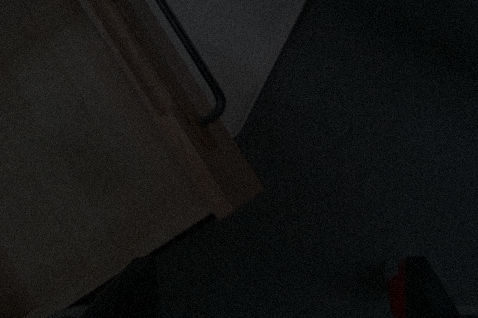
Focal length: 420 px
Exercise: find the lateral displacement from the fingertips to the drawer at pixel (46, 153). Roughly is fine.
left 0.25 m

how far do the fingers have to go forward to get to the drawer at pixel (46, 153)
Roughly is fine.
around 0.26 m

